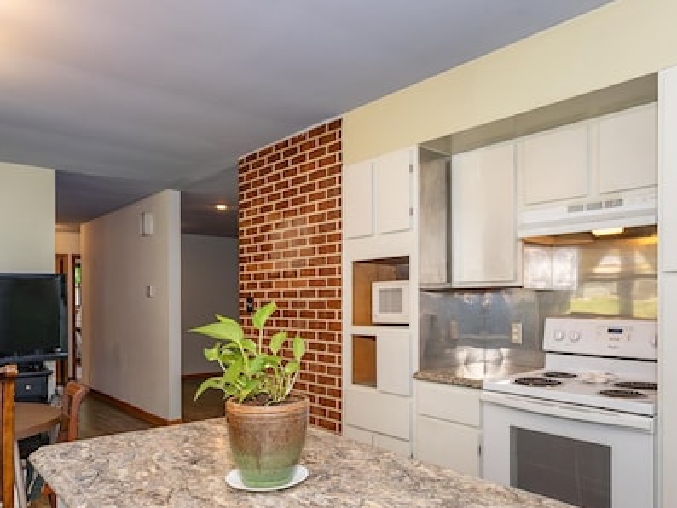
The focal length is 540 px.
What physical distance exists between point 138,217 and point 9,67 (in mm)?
3266

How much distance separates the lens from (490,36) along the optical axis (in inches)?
92.6

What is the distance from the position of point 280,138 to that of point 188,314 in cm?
537

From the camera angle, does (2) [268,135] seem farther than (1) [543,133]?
Yes

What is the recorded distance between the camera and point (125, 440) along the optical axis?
55.8 inches

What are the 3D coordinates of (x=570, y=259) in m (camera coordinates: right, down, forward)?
(1.17, 0.04, 2.75)

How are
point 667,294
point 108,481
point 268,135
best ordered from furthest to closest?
point 268,135
point 667,294
point 108,481

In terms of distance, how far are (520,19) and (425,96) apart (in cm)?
67

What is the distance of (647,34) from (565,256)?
3.60 feet

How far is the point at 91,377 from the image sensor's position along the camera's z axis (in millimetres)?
6874

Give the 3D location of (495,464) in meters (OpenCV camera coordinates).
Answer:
(0.69, 0.93, 2.31)

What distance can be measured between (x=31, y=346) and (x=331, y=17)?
11.0 ft

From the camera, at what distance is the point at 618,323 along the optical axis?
2.50 meters

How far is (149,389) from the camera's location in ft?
17.5

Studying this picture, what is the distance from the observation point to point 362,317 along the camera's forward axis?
3167mm

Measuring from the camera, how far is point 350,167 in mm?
3200

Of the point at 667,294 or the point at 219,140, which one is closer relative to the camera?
the point at 667,294

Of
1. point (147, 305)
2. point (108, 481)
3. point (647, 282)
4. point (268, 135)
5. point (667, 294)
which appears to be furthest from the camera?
point (147, 305)

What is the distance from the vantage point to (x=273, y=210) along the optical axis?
12.4ft

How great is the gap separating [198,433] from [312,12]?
1600 mm

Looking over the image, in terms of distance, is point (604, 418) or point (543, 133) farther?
point (543, 133)

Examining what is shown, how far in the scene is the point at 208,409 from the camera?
6.04 meters

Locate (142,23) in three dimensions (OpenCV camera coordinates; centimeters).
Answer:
(-77, -90, 217)
